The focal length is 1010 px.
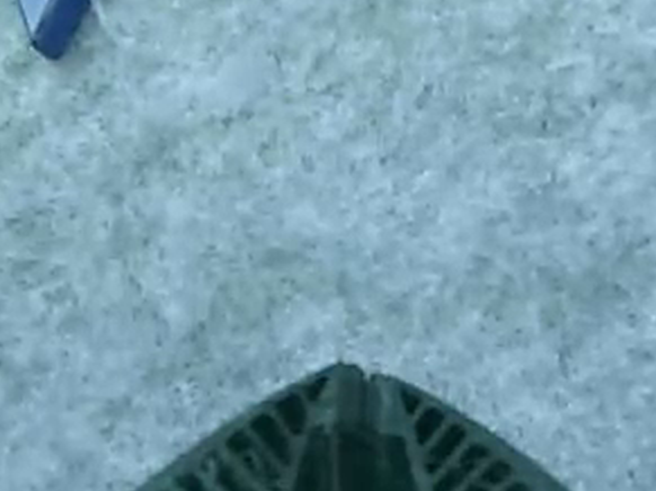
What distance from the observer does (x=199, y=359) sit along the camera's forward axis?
16.8 centimetres

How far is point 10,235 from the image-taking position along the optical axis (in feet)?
0.615

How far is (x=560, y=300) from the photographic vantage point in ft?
0.499

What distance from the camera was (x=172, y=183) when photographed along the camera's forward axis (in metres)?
0.179

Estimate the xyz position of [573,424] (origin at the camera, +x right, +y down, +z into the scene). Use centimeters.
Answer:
(3.6, 2.6, 14.7)

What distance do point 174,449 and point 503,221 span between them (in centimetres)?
6.3

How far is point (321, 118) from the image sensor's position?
0.570 ft

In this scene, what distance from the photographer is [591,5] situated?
16.4cm

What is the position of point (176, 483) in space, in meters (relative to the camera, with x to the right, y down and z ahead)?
(-0.015, 0.024, 0.107)

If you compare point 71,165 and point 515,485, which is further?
point 71,165

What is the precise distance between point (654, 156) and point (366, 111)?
1.91 inches

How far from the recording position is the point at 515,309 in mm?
154

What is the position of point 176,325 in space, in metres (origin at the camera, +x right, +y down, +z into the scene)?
(-0.025, 0.013, 0.171)

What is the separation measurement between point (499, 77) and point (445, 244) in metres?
0.030

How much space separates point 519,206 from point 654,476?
0.149ft

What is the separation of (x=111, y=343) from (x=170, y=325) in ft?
0.035

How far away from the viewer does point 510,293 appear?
0.155 meters

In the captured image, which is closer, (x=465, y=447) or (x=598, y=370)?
(x=465, y=447)

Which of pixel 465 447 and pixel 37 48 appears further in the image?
pixel 37 48

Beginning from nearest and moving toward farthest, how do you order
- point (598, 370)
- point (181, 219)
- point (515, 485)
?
point (515, 485)
point (598, 370)
point (181, 219)

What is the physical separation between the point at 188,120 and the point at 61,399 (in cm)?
5.2

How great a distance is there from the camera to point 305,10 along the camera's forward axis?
0.593 ft

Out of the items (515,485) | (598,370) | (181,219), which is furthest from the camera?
(181,219)
